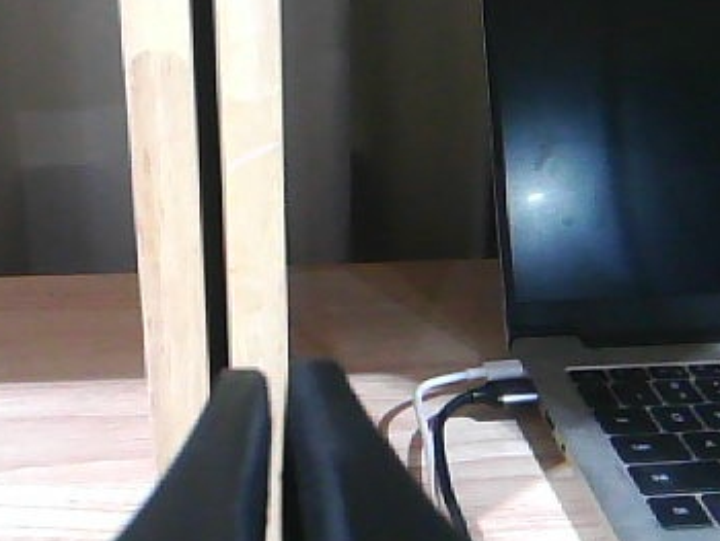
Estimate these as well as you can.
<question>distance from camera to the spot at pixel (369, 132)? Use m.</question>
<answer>About 0.646 meters from the camera.</answer>
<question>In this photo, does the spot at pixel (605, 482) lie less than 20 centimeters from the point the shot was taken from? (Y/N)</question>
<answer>N</answer>
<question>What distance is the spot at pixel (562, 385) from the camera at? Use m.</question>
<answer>About 0.462 meters from the camera.</answer>
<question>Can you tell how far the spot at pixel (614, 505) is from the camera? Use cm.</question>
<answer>Approximately 39.2 centimeters.</answer>
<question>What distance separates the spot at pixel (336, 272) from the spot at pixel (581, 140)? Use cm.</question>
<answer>It's about 17.0 centimeters.</answer>
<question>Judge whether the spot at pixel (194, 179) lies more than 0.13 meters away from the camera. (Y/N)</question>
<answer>Y</answer>
